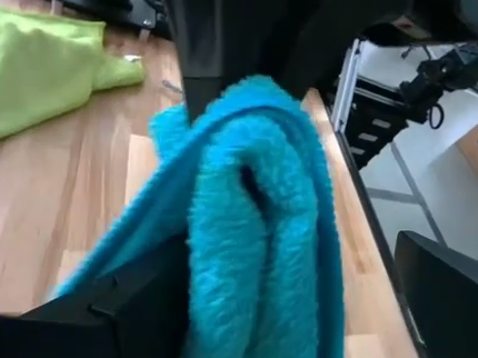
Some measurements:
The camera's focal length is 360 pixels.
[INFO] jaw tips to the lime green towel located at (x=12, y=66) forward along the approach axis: 233 millimetres
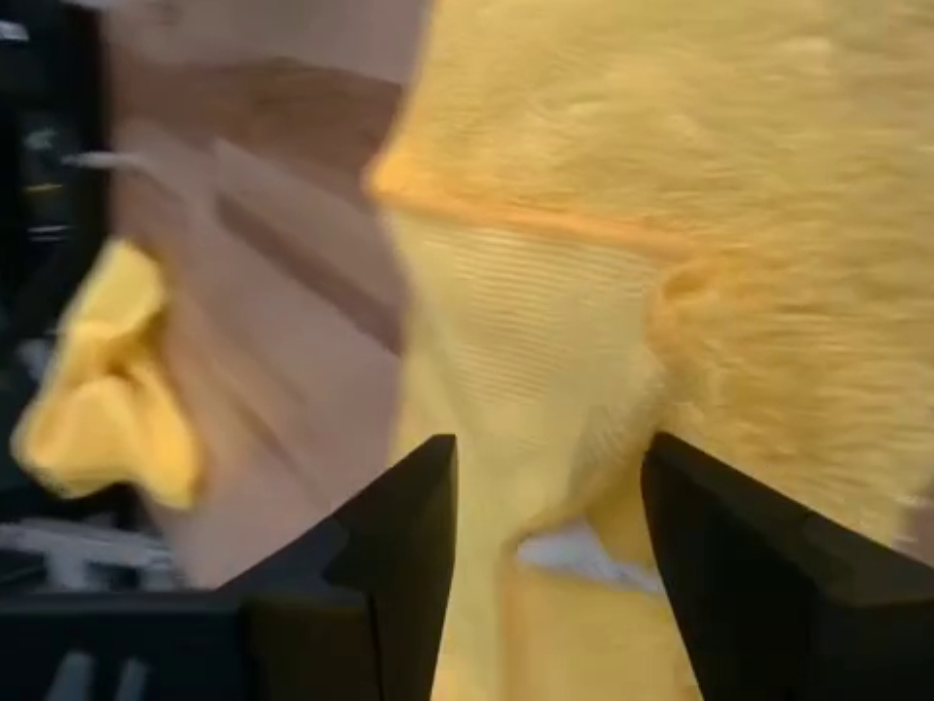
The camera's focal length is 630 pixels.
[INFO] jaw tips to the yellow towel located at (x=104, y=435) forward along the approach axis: 268 millimetres
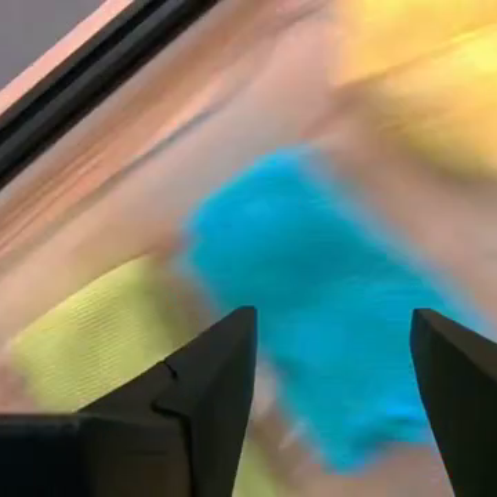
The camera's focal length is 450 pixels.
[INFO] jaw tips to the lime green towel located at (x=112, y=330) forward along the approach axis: 130 millimetres
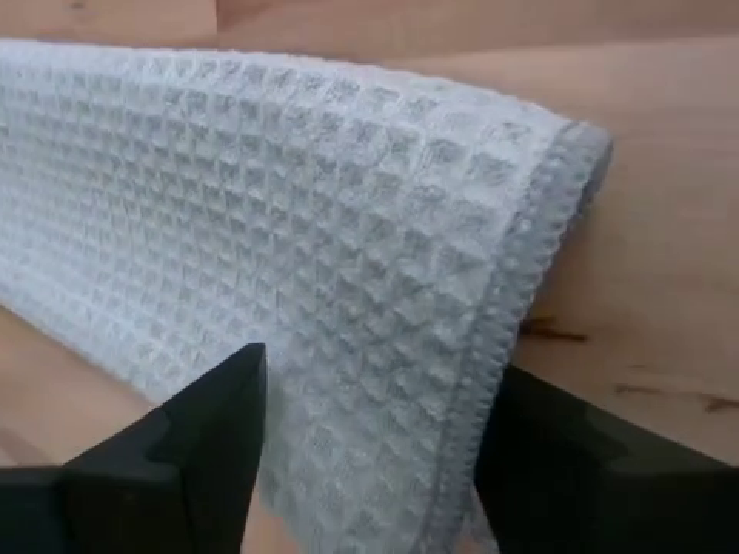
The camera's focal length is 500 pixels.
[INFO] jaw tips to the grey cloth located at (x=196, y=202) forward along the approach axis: 17 millimetres
